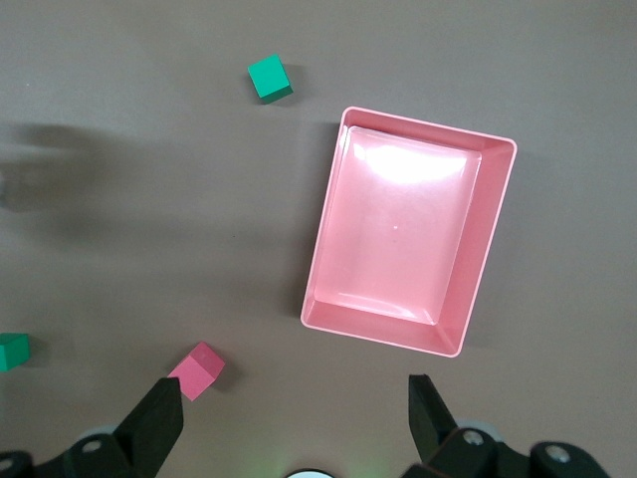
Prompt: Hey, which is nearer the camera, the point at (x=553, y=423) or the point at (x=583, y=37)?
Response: Of the point at (x=553, y=423) and the point at (x=583, y=37), nearest the camera position is the point at (x=583, y=37).

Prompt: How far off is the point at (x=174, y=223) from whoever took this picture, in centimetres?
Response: The distance between the lens and the point at (x=174, y=223) is 66.0 cm.

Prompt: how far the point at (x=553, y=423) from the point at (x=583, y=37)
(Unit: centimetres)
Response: The actual distance between the point at (x=553, y=423) and the point at (x=583, y=37) is close to 64.1 cm.

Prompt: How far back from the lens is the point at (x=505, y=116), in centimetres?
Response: Relative to the camera, the point at (x=505, y=116) sits at a depth of 60.1 cm.

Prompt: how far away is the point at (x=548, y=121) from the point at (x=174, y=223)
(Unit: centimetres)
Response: The point at (x=548, y=121) lies at a distance from the point at (x=174, y=223) of about 63.1 cm.

